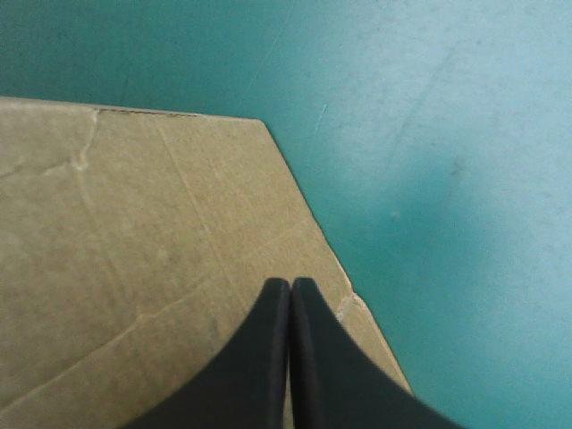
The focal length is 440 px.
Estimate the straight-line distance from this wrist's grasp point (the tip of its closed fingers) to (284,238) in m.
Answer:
0.080

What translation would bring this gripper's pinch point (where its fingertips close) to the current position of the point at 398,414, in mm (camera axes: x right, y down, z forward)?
(15, -1, -59)

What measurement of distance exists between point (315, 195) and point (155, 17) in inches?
5.48

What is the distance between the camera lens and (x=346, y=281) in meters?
0.232

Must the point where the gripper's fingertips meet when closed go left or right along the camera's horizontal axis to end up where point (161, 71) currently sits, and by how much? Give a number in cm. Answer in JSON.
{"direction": "left", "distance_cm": 7.4}

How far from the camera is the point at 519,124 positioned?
204 mm

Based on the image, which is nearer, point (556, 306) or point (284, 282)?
point (284, 282)

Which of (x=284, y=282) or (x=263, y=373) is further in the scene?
(x=284, y=282)

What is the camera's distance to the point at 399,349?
228 mm

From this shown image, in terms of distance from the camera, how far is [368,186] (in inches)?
8.98

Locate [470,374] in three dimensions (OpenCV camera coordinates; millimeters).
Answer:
(90, 88, 217)

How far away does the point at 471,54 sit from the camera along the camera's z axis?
0.209m

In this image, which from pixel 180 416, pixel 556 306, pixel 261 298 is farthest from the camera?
pixel 556 306

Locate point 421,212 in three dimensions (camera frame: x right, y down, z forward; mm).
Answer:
(68, 9, 220)

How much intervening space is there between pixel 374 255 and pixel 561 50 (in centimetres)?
12.6

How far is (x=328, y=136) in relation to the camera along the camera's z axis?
23.3cm

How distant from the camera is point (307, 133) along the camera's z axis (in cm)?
23.6

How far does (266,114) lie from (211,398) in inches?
7.51

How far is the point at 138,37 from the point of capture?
26.2 centimetres

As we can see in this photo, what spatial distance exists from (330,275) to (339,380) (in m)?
0.150

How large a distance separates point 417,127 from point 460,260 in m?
0.068

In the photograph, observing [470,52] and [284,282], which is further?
[470,52]

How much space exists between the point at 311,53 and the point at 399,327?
149 millimetres

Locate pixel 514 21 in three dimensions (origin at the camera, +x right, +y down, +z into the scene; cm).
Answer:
(10.4, -7.8, 20.2)

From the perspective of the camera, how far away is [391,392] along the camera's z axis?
70mm

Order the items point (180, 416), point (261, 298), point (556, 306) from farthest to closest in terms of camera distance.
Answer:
point (556, 306) > point (261, 298) > point (180, 416)

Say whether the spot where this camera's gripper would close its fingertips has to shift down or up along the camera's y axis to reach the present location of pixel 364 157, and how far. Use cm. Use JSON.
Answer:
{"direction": "up", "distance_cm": 5.1}
